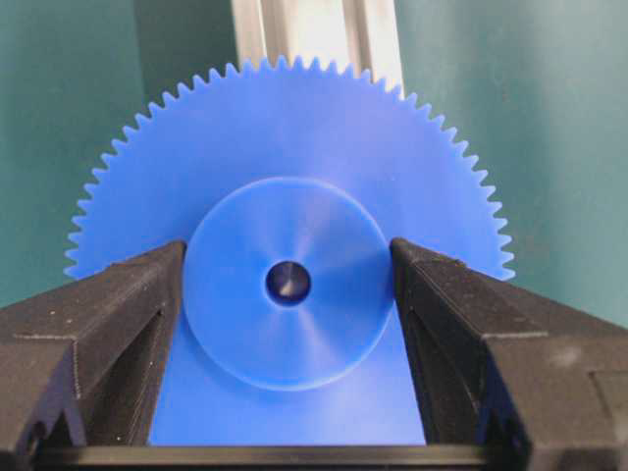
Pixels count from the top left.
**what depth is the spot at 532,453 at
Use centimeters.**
8.0 centimeters.

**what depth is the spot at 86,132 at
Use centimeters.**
25.1 centimeters.

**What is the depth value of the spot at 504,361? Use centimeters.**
9.3 centimeters.

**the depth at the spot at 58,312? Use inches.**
4.3 inches.

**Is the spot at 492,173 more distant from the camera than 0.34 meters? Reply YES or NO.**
NO.

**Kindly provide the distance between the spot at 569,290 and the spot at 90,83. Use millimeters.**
203 millimeters.

